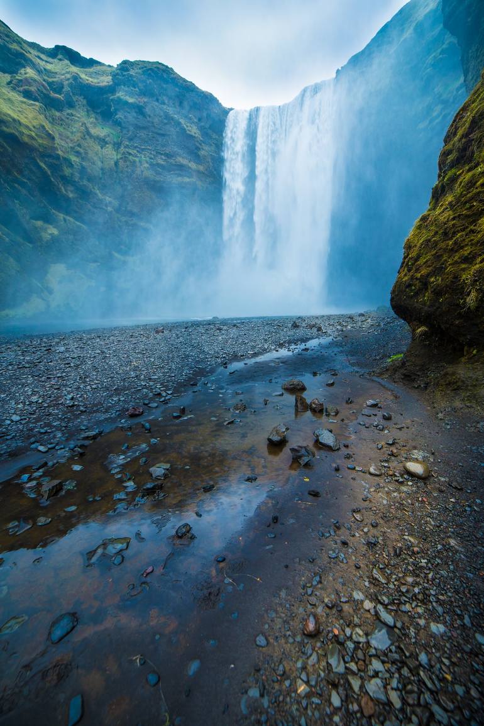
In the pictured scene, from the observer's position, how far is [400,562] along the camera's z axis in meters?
3.14

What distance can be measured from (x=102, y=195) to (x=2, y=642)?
62043 mm

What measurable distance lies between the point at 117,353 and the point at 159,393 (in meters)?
6.41

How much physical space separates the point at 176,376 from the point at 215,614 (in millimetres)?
9033

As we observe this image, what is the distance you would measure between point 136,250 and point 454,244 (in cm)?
5852

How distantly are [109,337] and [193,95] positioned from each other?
77.7 m

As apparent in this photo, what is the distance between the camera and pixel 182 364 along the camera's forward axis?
12.8 meters

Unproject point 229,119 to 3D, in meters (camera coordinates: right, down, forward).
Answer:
(-3.31, -62.45, 65.56)

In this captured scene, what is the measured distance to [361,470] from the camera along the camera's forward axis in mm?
5051

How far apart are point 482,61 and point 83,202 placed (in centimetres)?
5528

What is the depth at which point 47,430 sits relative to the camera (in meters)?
6.92

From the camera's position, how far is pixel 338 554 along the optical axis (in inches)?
134

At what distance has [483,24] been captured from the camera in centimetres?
2341

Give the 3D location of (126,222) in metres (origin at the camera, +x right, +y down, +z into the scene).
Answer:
(-23.43, -28.32, 51.59)

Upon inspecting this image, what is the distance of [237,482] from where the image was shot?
509cm

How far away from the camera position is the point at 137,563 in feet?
11.5

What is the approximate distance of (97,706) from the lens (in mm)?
2168

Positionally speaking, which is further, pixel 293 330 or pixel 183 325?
pixel 183 325

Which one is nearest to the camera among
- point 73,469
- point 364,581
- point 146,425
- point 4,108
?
point 364,581

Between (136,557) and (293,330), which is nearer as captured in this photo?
(136,557)

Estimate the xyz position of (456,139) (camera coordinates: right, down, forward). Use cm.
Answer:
(791, -825, 944)

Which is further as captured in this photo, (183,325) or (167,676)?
(183,325)

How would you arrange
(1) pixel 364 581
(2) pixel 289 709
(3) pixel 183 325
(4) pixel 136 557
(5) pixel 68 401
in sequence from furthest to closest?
(3) pixel 183 325 > (5) pixel 68 401 > (4) pixel 136 557 > (1) pixel 364 581 > (2) pixel 289 709
